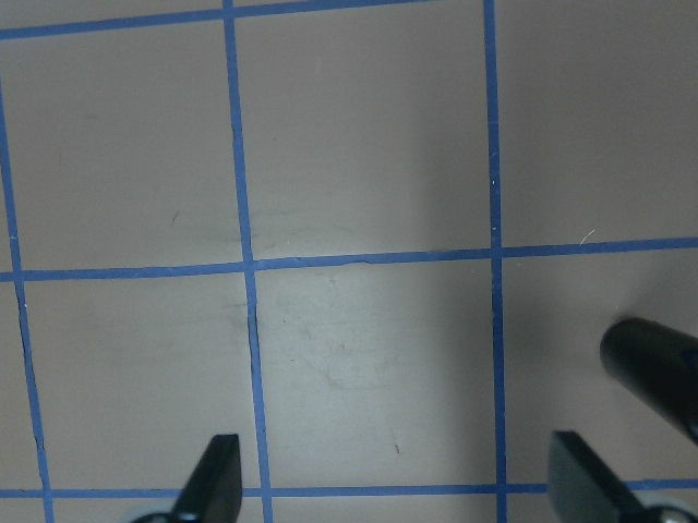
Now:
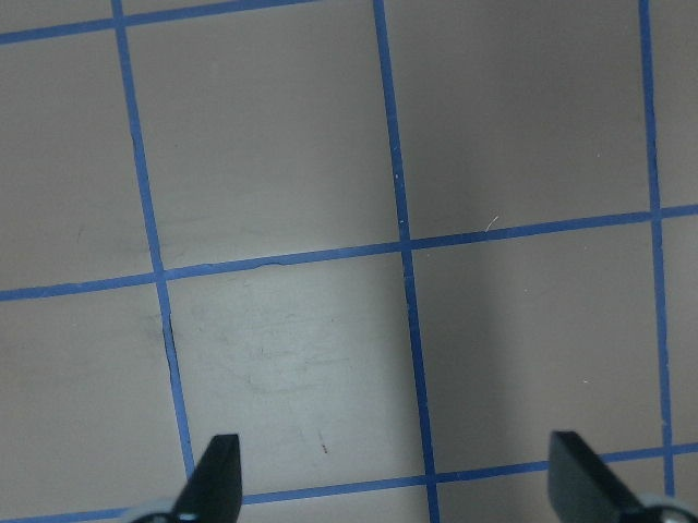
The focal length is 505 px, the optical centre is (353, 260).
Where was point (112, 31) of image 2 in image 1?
[221, 21]
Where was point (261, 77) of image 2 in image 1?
[364, 75]
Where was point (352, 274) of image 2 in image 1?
[440, 277]
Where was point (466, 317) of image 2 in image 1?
[552, 330]
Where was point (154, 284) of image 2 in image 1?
[242, 274]
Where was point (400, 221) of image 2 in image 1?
[493, 228]
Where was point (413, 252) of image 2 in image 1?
[504, 260]
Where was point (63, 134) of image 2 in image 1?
[166, 121]
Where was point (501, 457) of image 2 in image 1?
hidden
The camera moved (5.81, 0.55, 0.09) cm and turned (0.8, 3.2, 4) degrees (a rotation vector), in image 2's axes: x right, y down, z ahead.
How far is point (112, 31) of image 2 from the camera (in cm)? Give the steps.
In image 1: (221, 21)
Lens distortion: small
Corrected for the turn = (221, 21) rotated by (-0.8, -3.2, -4) degrees = (175, 36)
Shift in x = 175 - 112 = 63 px
Pixels from centre = 175 - 353 = -178 px
Depth = (focal length * move right - pixels from centre * move ahead) / shift = (505 * 5.81 - (-178) * 0.09) / 63 = (2934.05 - (-16.02)) / 63 = 2950.07 / 63 = 46.8 cm
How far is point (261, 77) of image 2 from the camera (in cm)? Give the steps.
In image 1: (364, 75)
Lens distortion: small
Corrected for the turn = (364, 75) rotated by (-0.8, -3.2, -4) degrees = (323, 83)
Shift in x = 323 - 261 = 62 px
Pixels from centre = 323 - 353 = -30 px
Depth = (focal length * move right - pixels from centre * move ahead) / shift = (505 * 5.81 - (-30) * 0.09) / 62 = (2934.05 - (-2.7)) / 62 = 2936.75 / 62 = 47.4 cm
